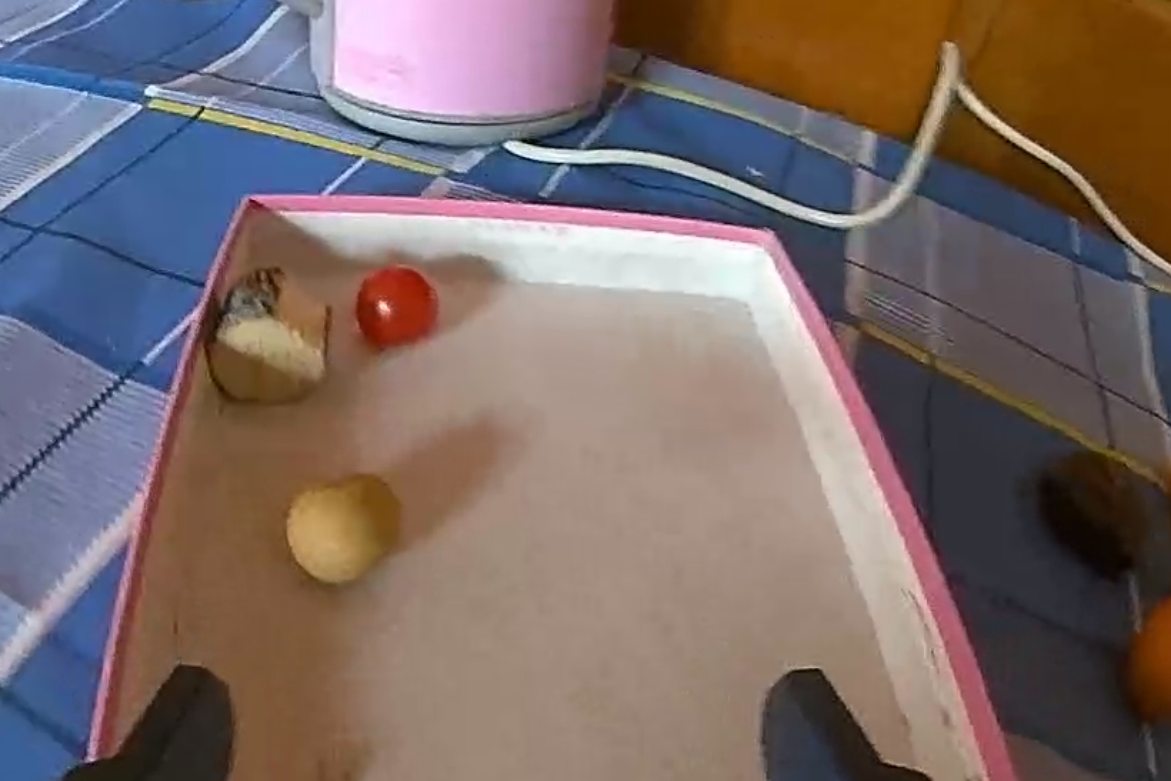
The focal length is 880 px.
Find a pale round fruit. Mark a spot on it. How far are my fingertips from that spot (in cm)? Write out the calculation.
Where the fingertips would meet: at (491, 669), depth ≈ 13.1 cm
Pale round fruit: at (339, 526), depth ≈ 19.8 cm
Forward = object depth - fingertip depth = 19.8 - 13.1 = 6.7 cm
Right of the fingertips ≈ -3.5 cm
Down from the fingertips ≈ -1.5 cm
Total distance = √(forward² + right² + down²) = √(6.7² + (-3.5)² + (-1.5)²) = 7.7 cm
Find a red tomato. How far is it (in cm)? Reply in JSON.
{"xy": [394, 300], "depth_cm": 25.9}
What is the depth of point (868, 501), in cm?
22.2
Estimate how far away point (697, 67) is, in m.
0.492
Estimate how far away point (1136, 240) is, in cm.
39.0
